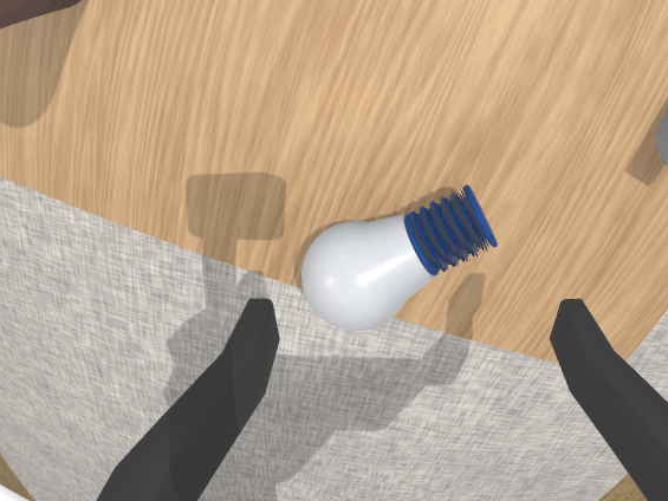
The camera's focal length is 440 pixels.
Query: Does the camera see point (519, 495) at a greater distance than the bulb near (389, 260)? (yes/no)
Result: yes
Query: Need depth of point (106, 197) from the camera. Reply in plain English.
Result: As far as I can tell, point (106, 197) is 18.9 cm from the camera.
Query: Work out how far point (106, 197) is from point (432, 460). Reply in plain English.
Result: Straight-line distance, point (106, 197) to point (432, 460): 25.1 cm.
Query: Which has the lower depth value, point (12, 12) or point (582, 177)? Reply in plain English.
Result: Depth-wise, of point (12, 12) and point (582, 177), the nearer is point (12, 12).
